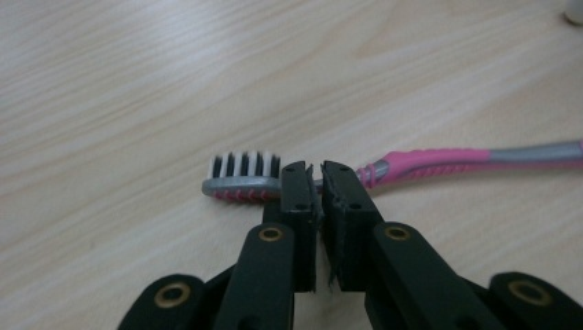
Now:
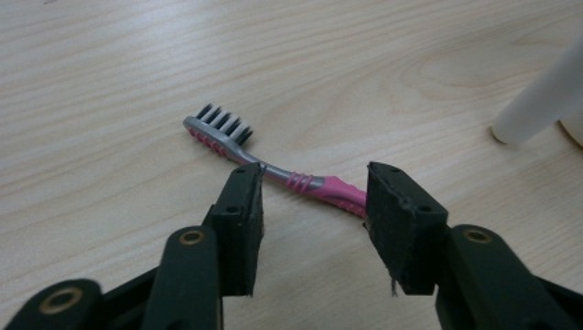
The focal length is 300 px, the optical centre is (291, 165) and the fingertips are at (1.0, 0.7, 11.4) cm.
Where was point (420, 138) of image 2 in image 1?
[484, 32]
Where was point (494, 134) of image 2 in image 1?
[568, 17]
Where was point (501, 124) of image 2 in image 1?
[574, 8]
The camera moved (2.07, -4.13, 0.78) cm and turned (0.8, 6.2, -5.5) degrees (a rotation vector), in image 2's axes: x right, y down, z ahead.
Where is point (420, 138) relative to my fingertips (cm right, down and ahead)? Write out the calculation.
Match in image 1: (484, 32)
Lens distortion: small
Corrected for the turn = (484, 32) rotated by (-0.8, -6.2, 5.5) degrees = (451, 61)
Shift in y = 61 - 138 = -77 px
Pixels from centre = 61 - 165 = -104 px
Depth = (focal length * move down - pixels from centre * move ahead) / shift = (300 * (-4.13) - (-104) * 0.78) / (-77) = (-1239 - (-81.12)) / (-77) = -1157.88 / (-77) = 15.0 cm
Right of the camera = (x - centre x) * depth / focal length = (420 - 291) * 15.0 / 300 = 6.5 cm
Down from the camera = (y - centre y) * depth / focal length = (138 - 165) * 15.0 / 300 = -1.4 cm
From the fingertips = (right, down, depth) - fingertips = (6.5, -1.4, 15.0) - (1.0, 0.7, 11.4) = (5.5, -2.1, 3.6) cm
Would closing now pinch that exact spot? no
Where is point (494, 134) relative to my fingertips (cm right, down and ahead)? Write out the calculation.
Match in image 1: (568, 17)
Lens distortion: small
Corrected for the turn = (568, 17) rotated by (-0.8, -6.2, 5.5) degrees = (523, 58)
Shift in y = 58 - 134 = -76 px
Pixels from centre = 58 - 165 = -107 px
Depth = (focal length * move down - pixels from centre * move ahead) / shift = (300 * (-4.13) - (-107) * 0.78) / (-76) = (-1239 - (-83.46)) / (-76) = -1155.54 / (-76) = 15.2 cm
Right of the camera = (x - centre x) * depth / focal length = (494 - 291) * 15.2 / 300 = 10.3 cm
Down from the camera = (y - centre y) * depth / focal length = (134 - 165) * 15.2 / 300 = -1.6 cm
From the fingertips = (right, down, depth) - fingertips = (10.3, -1.6, 15.2) - (1.0, 0.7, 11.4) = (9.3, -2.3, 3.8) cm
Would closing now pinch that exact spot? no
